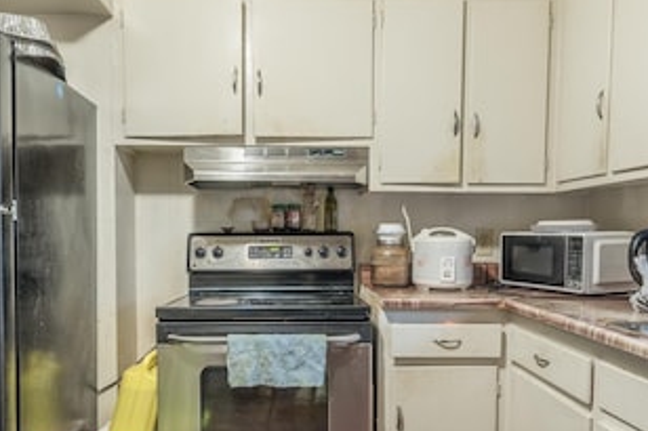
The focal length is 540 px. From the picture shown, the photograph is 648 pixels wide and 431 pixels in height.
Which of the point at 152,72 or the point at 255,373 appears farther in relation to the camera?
the point at 152,72

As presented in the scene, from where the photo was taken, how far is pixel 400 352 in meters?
1.87

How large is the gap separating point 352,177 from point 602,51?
97 cm

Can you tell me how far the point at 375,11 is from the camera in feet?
7.51

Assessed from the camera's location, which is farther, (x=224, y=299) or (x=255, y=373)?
(x=224, y=299)

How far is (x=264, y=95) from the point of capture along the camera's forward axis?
2227mm

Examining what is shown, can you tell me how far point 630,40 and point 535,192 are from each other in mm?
705

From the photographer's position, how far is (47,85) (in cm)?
167

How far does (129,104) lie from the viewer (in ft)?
7.19

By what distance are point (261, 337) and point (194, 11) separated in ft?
4.43

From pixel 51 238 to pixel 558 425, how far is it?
165cm

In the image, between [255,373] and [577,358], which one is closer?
[577,358]

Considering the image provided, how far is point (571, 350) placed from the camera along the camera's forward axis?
1507 mm

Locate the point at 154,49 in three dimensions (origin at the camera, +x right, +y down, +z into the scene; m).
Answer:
(-0.70, -0.66, 2.21)

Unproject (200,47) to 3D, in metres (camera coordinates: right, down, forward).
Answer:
(-0.51, -0.67, 2.22)

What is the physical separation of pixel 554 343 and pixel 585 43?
1170 mm

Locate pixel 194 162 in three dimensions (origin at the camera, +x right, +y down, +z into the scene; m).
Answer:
(-0.51, -0.20, 2.08)

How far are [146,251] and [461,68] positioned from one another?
159cm

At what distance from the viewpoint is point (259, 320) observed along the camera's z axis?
5.89 feet

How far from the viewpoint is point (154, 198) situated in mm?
2469

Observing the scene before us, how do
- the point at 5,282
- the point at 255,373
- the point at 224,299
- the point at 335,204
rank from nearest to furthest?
the point at 5,282 < the point at 255,373 < the point at 224,299 < the point at 335,204

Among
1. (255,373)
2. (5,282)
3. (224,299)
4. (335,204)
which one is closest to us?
(5,282)

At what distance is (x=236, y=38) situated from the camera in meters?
2.23
